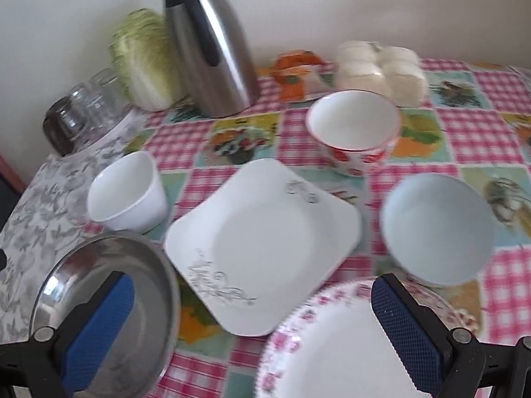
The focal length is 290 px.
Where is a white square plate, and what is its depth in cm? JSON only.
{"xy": [263, 239], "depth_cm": 30.5}
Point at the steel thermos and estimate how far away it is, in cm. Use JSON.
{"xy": [209, 43], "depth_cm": 35.0}
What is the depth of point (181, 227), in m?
0.317
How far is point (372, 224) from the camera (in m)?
0.285
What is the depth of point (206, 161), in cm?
41.9
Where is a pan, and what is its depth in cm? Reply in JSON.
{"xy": [145, 327], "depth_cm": 27.4}
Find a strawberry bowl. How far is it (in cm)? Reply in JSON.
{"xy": [352, 131], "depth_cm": 36.3}
